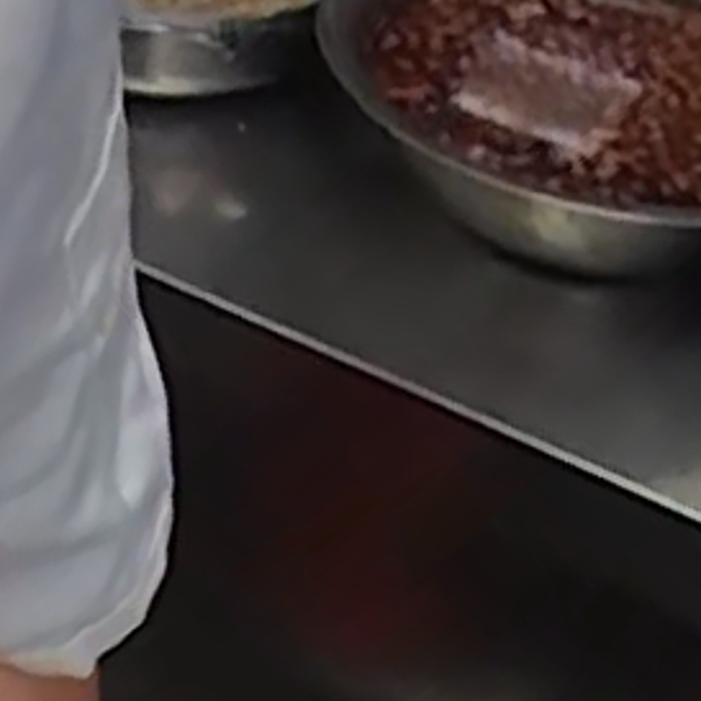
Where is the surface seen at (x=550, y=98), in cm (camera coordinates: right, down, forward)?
(9.5, -12.0, 73.7)

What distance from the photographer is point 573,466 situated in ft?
2.192

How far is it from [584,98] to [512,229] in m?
0.081

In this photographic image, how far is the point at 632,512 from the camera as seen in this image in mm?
669

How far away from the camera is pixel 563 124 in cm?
71.8

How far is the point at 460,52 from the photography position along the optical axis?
0.751 m

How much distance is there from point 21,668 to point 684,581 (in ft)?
1.234

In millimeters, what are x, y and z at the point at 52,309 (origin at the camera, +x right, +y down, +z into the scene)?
(-57, -8, 290)

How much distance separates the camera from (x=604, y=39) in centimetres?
78.9

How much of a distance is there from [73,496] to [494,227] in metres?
0.423

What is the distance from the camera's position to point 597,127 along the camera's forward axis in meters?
0.723

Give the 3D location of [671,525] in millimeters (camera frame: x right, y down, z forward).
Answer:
(131, 71, 656)

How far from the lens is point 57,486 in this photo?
0.327 meters

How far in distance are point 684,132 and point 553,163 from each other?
2.91 inches

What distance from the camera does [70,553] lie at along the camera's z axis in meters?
0.334

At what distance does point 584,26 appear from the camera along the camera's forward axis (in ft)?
2.601
